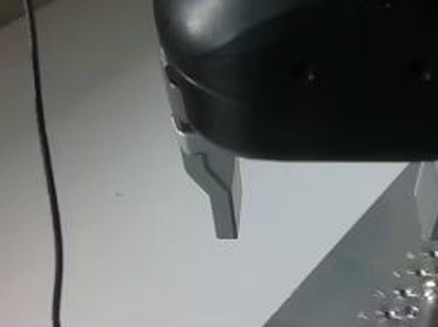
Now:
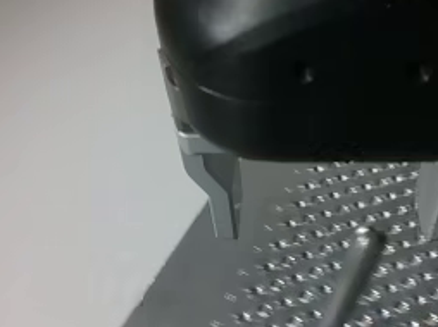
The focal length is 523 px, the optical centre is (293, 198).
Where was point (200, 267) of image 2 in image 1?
[322, 305]
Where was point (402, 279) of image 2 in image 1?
out of view
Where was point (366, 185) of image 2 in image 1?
out of view
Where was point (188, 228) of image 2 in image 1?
[318, 265]
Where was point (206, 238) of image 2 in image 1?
[332, 277]
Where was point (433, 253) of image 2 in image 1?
out of view
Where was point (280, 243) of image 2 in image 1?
[406, 292]
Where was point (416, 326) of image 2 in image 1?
out of view
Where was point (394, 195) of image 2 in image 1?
out of view
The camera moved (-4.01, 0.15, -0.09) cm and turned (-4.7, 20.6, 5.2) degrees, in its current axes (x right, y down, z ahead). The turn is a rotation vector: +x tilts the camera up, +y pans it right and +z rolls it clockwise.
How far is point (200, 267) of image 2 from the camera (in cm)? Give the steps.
Match in image 1: (322, 305)
Lens distortion: small
With the camera's turn undone = (322, 305) rotated by (4.7, -20.6, -5.2) degrees = (138, 270)
Parallax in x = 138 − 200 = -62 px
Pixels from centre = 138 − 293 = -155 px
Depth = (focal length × move right − pixels from centre × move ahead) ÷ parallax = (523 × (-4.01) − (-155) × (-0.09)) ÷ (-62) = (-2097.23 − 13.95) ÷ (-62) = -2111.18 ÷ (-62) = 34.1 cm
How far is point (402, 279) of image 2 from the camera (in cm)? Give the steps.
Match in image 1: out of view, so can't triangulate
Depth ≈ 35.6 cm
